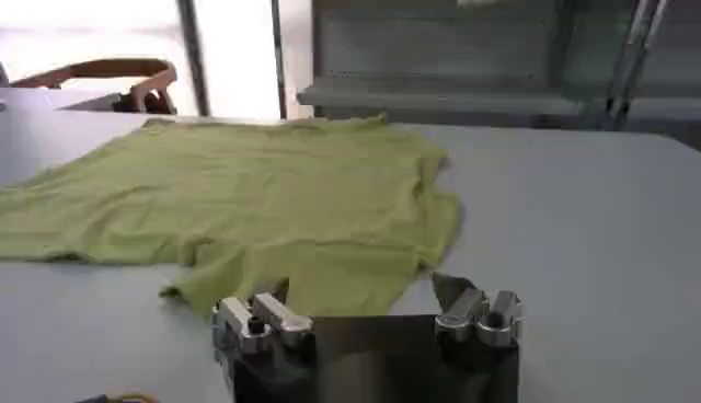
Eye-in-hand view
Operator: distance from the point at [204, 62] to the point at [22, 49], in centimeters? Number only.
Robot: 108.8
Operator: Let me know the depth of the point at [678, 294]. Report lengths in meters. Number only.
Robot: 0.272
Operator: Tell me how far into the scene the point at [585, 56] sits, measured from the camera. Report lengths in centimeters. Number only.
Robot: 131.6
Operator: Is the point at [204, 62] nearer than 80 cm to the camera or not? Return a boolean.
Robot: false
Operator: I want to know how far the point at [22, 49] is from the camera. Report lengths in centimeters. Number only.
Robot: 199.0
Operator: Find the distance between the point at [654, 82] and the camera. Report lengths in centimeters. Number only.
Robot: 134.0
